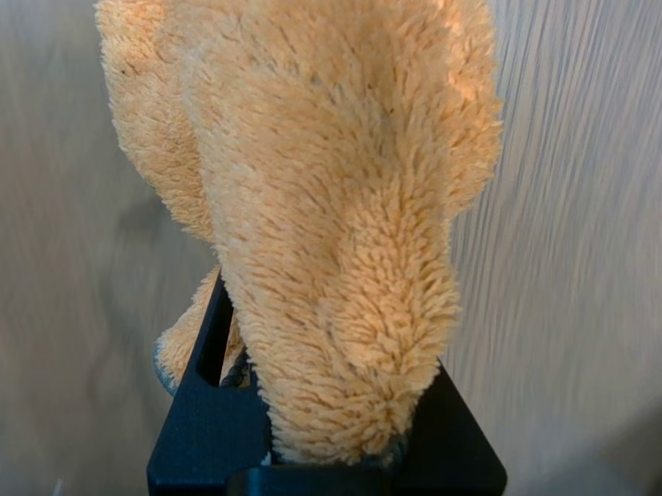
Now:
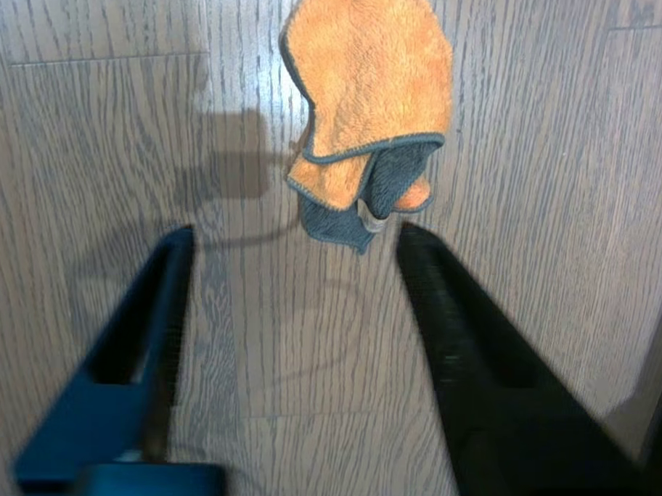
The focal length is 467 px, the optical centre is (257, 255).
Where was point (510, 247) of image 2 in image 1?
[578, 240]
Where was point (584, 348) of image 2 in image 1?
[646, 339]
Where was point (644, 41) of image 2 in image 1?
out of view
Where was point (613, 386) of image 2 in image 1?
out of view
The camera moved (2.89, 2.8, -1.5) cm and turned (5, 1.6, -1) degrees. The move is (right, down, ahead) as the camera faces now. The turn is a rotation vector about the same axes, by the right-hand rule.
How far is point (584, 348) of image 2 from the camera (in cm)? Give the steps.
In image 1: (646, 339)
Lens distortion: too large to triangulate
Depth: about 39.3 cm
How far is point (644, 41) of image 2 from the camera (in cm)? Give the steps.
In image 1: out of view, so can't triangulate
Depth: about 30.2 cm
